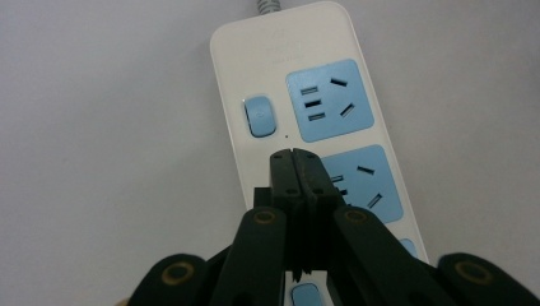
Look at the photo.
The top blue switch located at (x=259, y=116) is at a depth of 12.8 centimetres.
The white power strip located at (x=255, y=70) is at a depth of 13.3 centimetres.
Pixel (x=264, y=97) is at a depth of 12.9 centimetres.
